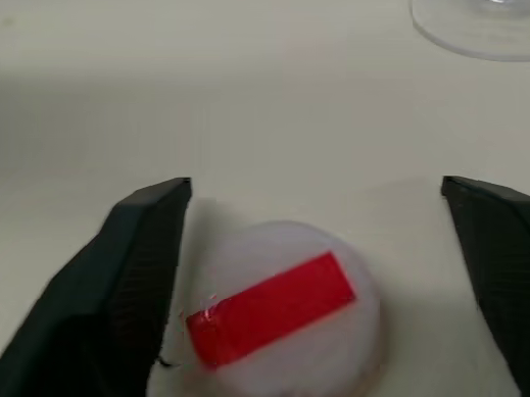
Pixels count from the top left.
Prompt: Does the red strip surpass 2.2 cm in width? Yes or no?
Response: No.

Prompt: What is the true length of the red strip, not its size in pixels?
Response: 3.4 cm.

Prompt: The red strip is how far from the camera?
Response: 8.5 cm.

